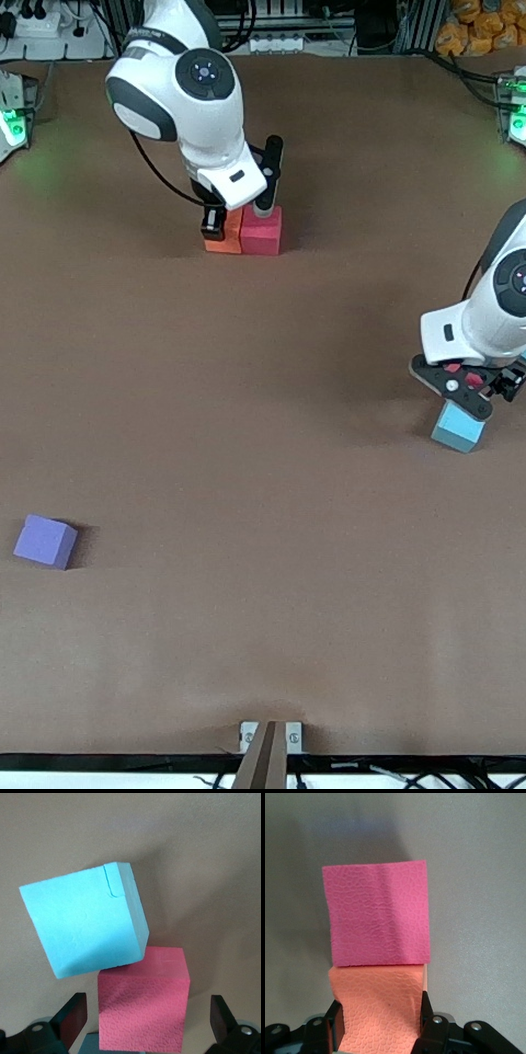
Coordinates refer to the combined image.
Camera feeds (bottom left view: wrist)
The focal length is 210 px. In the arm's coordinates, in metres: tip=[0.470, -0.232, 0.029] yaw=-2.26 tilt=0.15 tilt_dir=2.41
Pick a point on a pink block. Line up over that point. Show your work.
Pink block: at (143, 1000)
Where the gripper would land: (148, 1005)
Offset right in the picture ≈ -0.002 m
Offset up in the picture ≈ 0.019 m
Picture right, in the arm's axes = (cos(yaw), sin(yaw)) = (cos(-2.26), sin(-2.26)) = (-0.636, -0.772)
Picture up, in the arm's axes = (-sin(yaw), cos(yaw)) = (0.772, -0.636)
Move = offset right × picture right + offset up × picture up = -0.002 × (-0.636, -0.772) + 0.019 × (0.772, -0.636) = (0.016, -0.011) m
Goal = tip + move = (0.470, -0.232) + (0.016, -0.011) = (0.486, -0.243) m
Distance to move = √(0.016² + (-0.011)²) = 0.019 m
Already lined up (within 0.02 m)? 0.019 < 0.02, so yes
